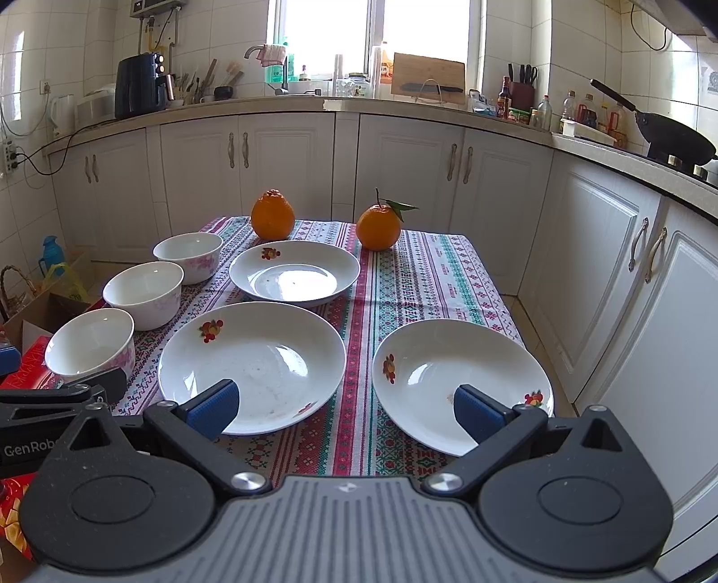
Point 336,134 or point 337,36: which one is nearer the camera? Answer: That would be point 336,134.
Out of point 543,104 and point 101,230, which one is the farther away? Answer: Point 101,230 is farther.
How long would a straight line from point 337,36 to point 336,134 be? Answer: Around 78.8 cm.
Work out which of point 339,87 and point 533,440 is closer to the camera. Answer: That would be point 533,440.
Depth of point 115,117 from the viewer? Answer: Its depth is about 103.6 cm.
